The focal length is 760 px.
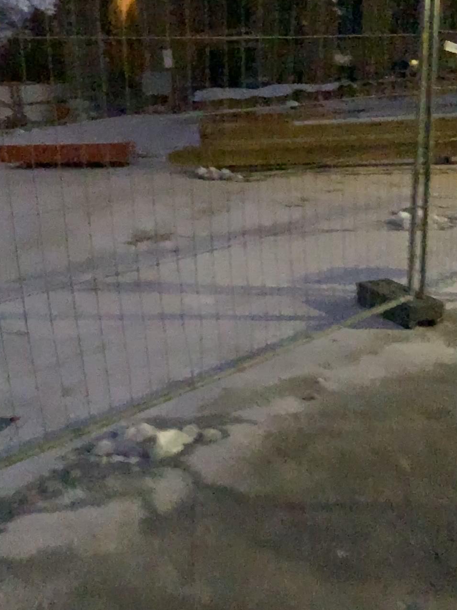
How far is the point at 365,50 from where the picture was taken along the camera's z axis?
151 inches

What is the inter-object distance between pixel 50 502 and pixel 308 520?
0.96 meters

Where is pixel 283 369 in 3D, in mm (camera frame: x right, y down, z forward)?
(284, 338, 3975)

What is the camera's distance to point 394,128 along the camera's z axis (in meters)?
4.12

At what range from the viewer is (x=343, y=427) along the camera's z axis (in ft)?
10.9

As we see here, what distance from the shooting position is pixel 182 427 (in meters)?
3.38

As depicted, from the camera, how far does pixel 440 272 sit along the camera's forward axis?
4.76 meters

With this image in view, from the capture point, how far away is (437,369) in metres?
3.91

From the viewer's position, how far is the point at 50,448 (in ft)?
10.4

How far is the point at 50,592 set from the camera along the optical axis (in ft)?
7.53

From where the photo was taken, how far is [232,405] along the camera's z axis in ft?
11.8

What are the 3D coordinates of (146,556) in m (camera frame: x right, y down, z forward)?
(-0.27, 0.82, 2.46)

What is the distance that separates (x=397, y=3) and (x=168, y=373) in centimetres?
222

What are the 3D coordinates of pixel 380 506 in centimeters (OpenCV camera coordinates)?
(54, 71, 270)
